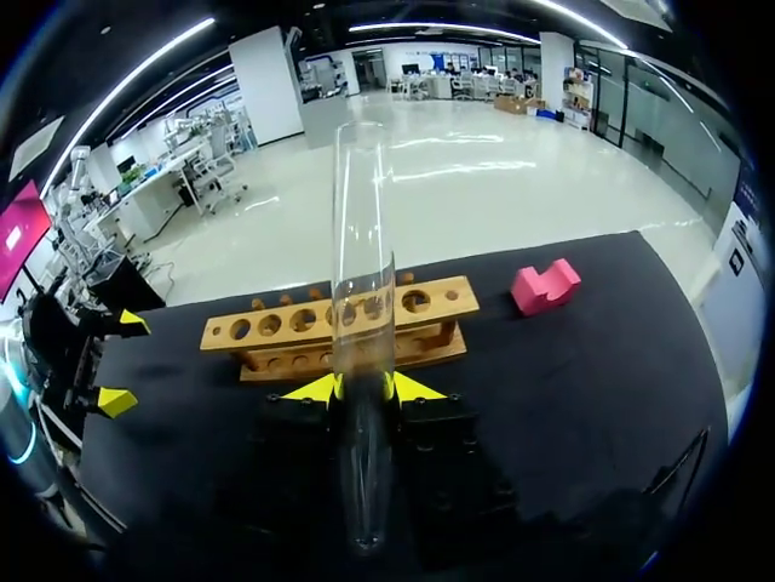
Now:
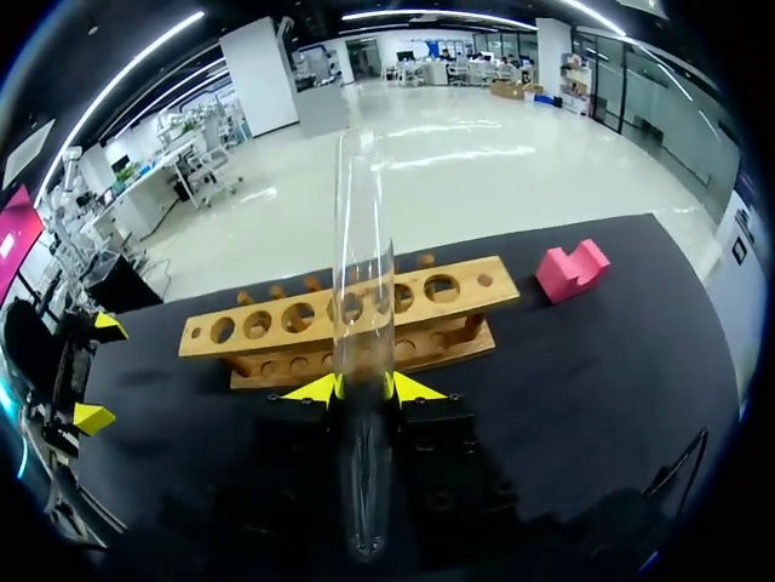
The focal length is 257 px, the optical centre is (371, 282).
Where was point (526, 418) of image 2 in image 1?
[493, 414]
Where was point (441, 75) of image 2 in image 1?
[445, 89]
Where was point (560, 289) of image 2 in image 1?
[530, 303]
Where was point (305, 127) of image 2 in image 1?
[310, 138]
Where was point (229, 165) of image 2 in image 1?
[234, 173]
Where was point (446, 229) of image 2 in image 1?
[444, 243]
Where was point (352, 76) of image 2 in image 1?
[358, 88]
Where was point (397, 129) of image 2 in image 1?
[400, 141]
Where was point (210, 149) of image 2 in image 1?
[215, 156]
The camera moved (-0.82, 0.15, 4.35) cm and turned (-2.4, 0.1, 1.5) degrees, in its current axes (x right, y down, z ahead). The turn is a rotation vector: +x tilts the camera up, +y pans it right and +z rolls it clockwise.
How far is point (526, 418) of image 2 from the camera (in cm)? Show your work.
In image 1: (493, 414)
Lens distortion: too large to triangulate
Depth by eye ≈ 15.4 cm
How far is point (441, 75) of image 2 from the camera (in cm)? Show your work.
In image 1: (445, 89)
Lens distortion: too large to triangulate
Depth by eye ≈ 441.1 cm
